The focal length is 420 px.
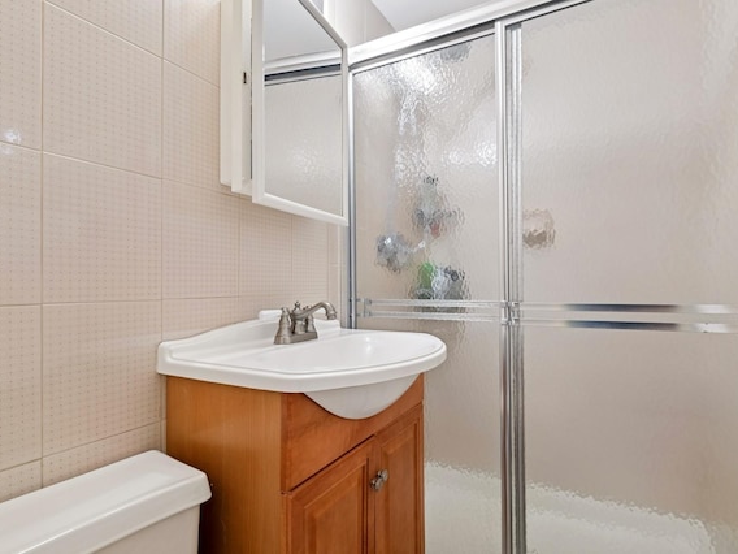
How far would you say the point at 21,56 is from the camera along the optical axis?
756mm

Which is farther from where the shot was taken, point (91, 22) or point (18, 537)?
point (91, 22)

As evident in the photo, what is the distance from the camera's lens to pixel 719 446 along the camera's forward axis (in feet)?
3.73

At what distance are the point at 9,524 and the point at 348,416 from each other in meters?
0.56

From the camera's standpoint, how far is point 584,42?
1287mm

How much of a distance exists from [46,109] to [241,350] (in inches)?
25.4

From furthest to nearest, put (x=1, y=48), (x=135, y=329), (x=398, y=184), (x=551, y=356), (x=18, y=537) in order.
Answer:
(x=398, y=184)
(x=551, y=356)
(x=135, y=329)
(x=1, y=48)
(x=18, y=537)

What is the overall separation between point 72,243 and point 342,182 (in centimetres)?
98

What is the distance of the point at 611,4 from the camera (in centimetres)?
125

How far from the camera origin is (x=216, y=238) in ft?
3.72

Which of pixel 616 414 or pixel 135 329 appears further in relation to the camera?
pixel 616 414

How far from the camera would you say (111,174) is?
89 cm

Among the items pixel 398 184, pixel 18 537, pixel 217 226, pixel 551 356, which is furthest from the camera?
pixel 398 184

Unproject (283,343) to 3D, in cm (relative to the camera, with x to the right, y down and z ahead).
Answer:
(-24, 19, 121)

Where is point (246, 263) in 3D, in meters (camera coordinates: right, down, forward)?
(-0.36, -0.04, 1.25)

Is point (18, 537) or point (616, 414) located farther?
point (616, 414)

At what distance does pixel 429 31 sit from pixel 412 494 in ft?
5.17

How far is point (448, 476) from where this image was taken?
1539 mm

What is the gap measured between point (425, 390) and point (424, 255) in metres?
0.52

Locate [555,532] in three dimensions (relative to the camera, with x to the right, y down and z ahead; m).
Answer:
(0.61, 0.83, 1.34)

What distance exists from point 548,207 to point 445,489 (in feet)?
3.55

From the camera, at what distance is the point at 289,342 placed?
1222 mm

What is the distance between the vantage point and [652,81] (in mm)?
1198
